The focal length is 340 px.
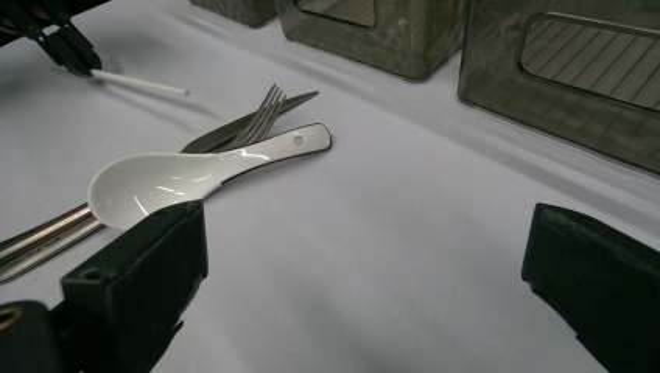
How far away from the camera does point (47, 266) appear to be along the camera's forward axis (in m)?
0.188

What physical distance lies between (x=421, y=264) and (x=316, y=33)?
20.6cm

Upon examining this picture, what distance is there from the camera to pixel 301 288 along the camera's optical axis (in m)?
0.152

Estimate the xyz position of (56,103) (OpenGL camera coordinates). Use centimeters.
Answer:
(-25.4, 7.7, -31.2)

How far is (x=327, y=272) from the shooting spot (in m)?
0.155

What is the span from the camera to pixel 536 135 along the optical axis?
18.3cm

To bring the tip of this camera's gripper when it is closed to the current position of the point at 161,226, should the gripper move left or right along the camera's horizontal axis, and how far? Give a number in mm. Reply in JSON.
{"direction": "left", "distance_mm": 45}

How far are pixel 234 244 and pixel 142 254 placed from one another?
0.375 ft

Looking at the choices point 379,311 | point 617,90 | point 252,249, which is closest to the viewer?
point 379,311

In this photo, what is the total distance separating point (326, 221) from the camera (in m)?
0.173

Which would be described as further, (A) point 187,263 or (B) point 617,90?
(B) point 617,90

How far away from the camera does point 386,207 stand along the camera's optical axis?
17.1 cm

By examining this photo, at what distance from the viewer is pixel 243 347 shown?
5.54 inches

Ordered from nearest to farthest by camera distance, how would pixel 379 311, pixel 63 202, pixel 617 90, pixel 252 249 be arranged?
pixel 379 311, pixel 252 249, pixel 617 90, pixel 63 202

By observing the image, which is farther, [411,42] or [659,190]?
[411,42]

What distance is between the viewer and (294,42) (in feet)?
0.977

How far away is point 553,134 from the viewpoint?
182 millimetres

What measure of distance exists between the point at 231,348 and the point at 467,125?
6.66 inches

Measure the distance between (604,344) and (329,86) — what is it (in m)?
0.215

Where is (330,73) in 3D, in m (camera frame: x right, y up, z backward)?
(0.001, 0.085, -0.256)

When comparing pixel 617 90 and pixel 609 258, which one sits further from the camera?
pixel 617 90

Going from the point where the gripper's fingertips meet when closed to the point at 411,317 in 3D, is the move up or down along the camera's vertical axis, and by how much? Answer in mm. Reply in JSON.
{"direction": "down", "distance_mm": 46}

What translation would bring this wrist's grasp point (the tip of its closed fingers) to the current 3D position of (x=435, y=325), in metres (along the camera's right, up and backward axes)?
(0.032, -0.048, -0.020)

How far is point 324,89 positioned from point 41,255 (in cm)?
20.1

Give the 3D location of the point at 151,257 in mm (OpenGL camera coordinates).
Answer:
(-34, -14, -64)

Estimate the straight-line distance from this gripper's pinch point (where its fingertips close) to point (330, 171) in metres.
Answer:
0.083

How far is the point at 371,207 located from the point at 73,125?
267 millimetres
